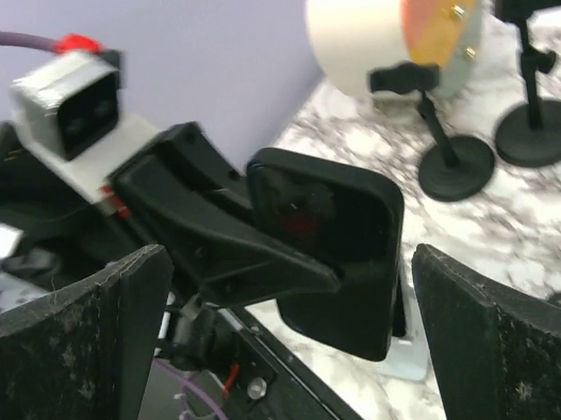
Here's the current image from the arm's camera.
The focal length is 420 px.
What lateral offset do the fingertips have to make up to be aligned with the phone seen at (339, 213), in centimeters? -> 2.1cm to the right
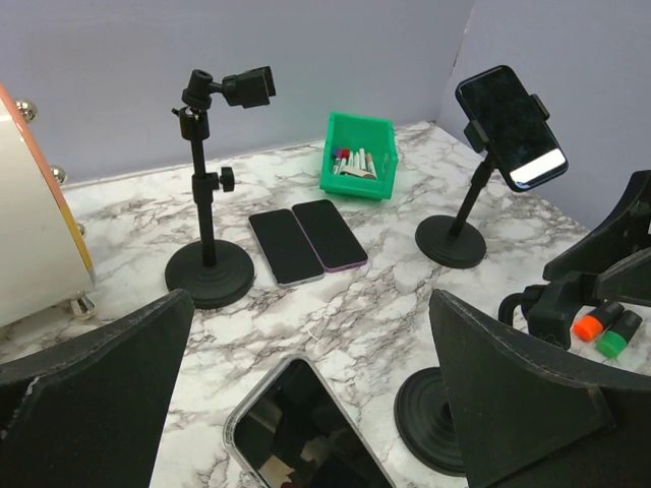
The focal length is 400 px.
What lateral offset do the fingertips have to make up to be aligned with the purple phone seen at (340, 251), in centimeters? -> 2.3cm to the right
